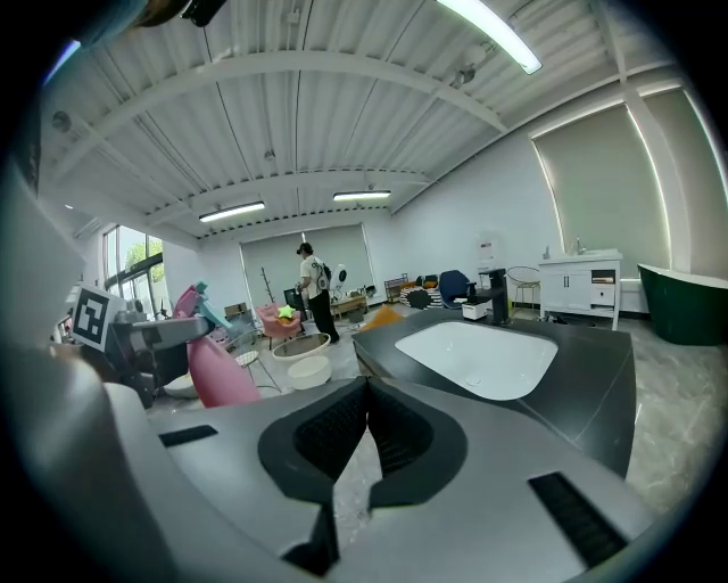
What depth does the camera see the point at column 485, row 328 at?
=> 0.527 m.
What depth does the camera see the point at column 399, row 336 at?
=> 0.644 m.
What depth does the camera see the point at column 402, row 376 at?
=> 0.389 m.
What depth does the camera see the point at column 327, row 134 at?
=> 1.757 m.
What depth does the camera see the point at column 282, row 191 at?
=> 2.901 m.
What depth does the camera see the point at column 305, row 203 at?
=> 3.667 m.
